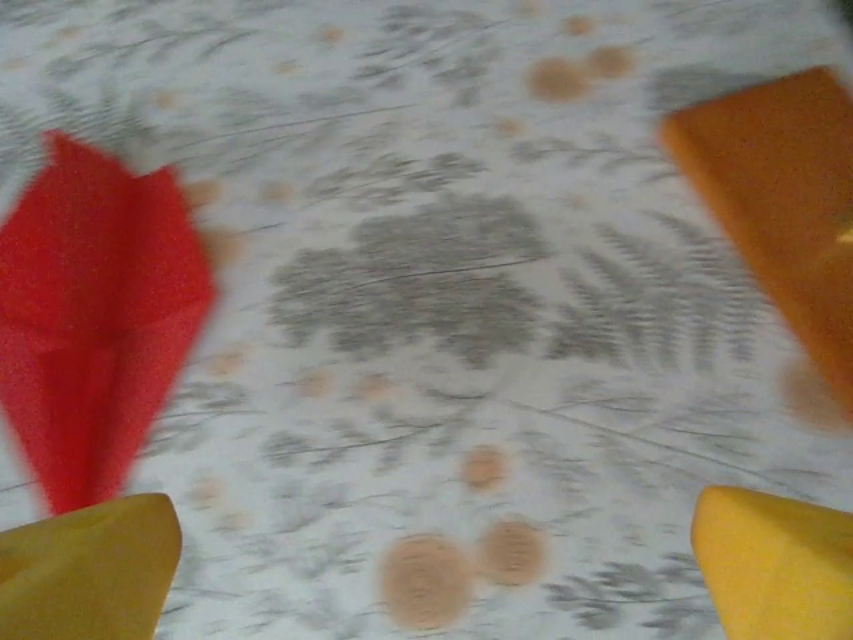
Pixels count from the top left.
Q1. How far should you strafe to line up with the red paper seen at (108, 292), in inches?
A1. Left: 6.5 in.

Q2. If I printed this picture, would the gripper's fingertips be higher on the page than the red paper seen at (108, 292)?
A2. No.

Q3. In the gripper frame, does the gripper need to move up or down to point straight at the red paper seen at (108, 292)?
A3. Down.

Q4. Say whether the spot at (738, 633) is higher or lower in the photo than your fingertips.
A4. Lower.

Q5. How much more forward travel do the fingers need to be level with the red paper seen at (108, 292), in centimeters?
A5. 17.6 cm.

